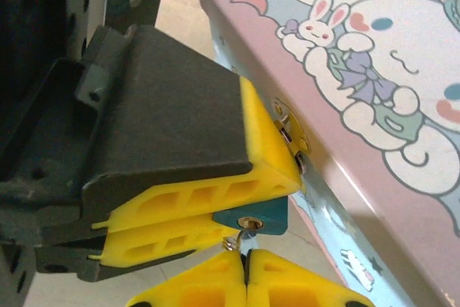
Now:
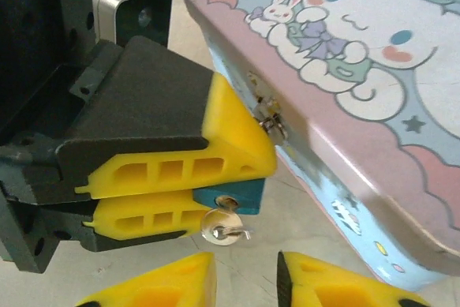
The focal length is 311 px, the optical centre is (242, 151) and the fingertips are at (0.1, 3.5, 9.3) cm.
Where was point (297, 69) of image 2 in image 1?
[340, 111]
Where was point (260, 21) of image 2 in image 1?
[295, 39]
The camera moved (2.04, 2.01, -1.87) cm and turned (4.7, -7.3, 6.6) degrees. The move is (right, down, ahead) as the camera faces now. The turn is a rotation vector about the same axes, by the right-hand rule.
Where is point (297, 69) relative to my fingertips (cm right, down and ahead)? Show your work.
Same point in image 1: (340, 111)
Lens distortion: small
With the camera's turn undone = (340, 111) rotated by (-4.7, 7.3, -6.6) degrees = (380, 122)
Disparity in x = 380 − 297 = 83 px
Pixels from centre = 380 − 242 = 138 px
Depth = (focal length × move right − pixels from centre × move ahead) ÷ disparity = (311 × 2.04 − 138 × (-1.87)) ÷ 83 = (634.44 − (-258.06)) ÷ 83 = 892.5 ÷ 83 = 10.8 cm
Right of the camera = (x − centre x) × depth ÷ focal length = (297 − 242) × 10.8 ÷ 311 = 1.9 cm
Down from the camera = (y − centre y) × depth ÷ focal length = (69 − 151) × 10.8 ÷ 311 = -2.8 cm
Offset = (right, down, depth) − fingertips = (1.9, -2.8, 10.8) − (0.1, 3.5, 9.3) = (1.8, -6.3, 1.5) cm
Between the fingers? no
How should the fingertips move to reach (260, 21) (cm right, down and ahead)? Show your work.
Same point in image 1: (295, 39)
Lens distortion: small
With the camera's turn undone = (295, 39) rotated by (-4.7, 7.3, -6.6) degrees = (323, 57)
Disparity in x = 323 − 260 = 63 px
Pixels from centre = 323 − 242 = 81 px
Depth = (focal length × move right − pixels from centre × move ahead) ÷ disparity = (311 × 2.04 − 81 × (-1.87)) ÷ 63 = (634.44 − (-151.47)) ÷ 63 = 785.91 ÷ 63 = 12.5 cm
Right of the camera = (x − centre x) × depth ÷ focal length = (260 − 242) × 12.5 ÷ 311 = 0.7 cm
Down from the camera = (y − centre y) × depth ÷ focal length = (21 − 151) × 12.5 ÷ 311 = -5.2 cm
Offset = (right, down, depth) − fingertips = (0.7, -5.2, 12.5) − (0.1, 3.5, 9.3) = (0.6, -8.7, 3.2) cm
Between the fingers? no
